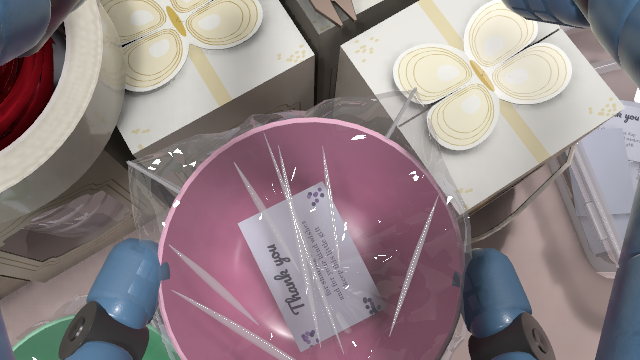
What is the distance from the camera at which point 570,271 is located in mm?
302

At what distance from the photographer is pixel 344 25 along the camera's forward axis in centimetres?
21.5

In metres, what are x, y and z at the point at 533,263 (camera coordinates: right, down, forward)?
(0.111, 0.043, 0.303)

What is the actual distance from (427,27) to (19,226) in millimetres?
170

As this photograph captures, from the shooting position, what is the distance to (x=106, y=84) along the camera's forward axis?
183 mm

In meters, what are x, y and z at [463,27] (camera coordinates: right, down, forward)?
(0.052, -0.055, 0.212)

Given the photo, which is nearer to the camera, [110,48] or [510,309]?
[510,309]

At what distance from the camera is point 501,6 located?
8.33 inches

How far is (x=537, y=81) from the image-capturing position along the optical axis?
0.205 m

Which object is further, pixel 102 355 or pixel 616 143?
pixel 616 143

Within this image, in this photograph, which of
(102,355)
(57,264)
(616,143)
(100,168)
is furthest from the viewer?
(616,143)

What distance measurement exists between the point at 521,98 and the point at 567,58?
0.022m

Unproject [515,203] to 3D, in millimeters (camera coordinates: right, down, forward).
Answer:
(104, 13, 311)

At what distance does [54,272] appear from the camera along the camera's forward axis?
0.952 ft

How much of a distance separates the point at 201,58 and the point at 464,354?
192 mm

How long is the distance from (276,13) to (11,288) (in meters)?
0.193

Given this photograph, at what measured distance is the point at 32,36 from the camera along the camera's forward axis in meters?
0.082

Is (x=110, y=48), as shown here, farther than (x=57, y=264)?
No

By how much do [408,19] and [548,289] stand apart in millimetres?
167

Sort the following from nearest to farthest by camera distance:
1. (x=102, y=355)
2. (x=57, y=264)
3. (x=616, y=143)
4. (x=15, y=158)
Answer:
(x=102, y=355), (x=15, y=158), (x=57, y=264), (x=616, y=143)

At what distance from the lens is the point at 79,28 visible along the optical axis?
0.180 meters

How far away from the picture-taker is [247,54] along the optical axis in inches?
8.17

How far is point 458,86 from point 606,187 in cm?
14.8
